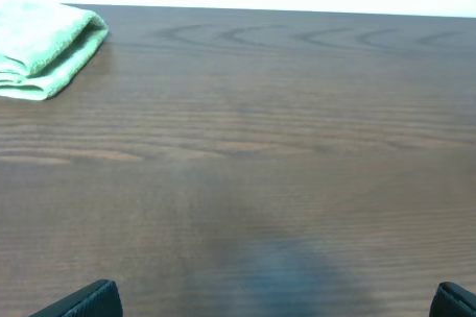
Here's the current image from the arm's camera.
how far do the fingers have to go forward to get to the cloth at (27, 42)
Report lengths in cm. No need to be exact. 31
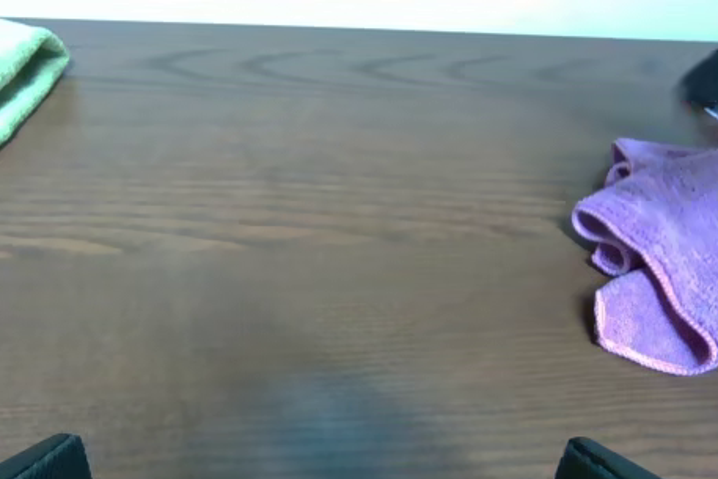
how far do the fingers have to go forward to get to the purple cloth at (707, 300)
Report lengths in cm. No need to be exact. 18
